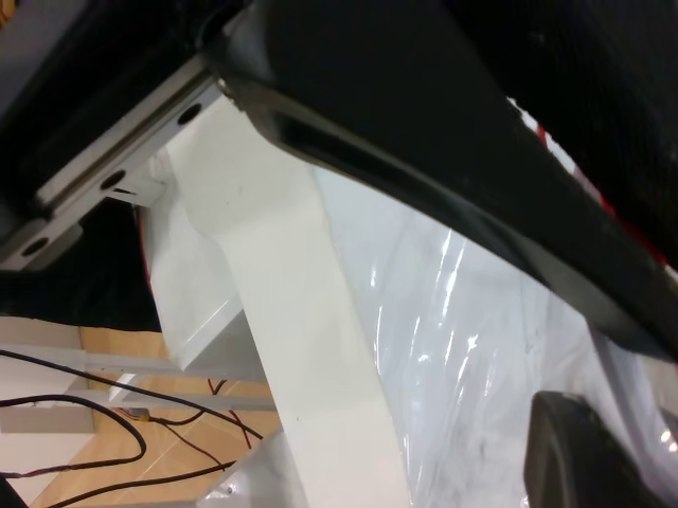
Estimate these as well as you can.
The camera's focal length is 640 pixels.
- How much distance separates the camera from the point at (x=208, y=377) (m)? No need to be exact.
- 1.08 meters.
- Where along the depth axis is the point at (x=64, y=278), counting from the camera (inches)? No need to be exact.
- 40 inches or so.
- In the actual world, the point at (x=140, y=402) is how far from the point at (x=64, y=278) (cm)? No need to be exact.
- It comes to 23 centimeters.
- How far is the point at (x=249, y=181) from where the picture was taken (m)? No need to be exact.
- Close to 0.45 meters.
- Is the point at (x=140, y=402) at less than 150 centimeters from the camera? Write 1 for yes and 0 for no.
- 1
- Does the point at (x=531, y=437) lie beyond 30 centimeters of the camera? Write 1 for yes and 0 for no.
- 0
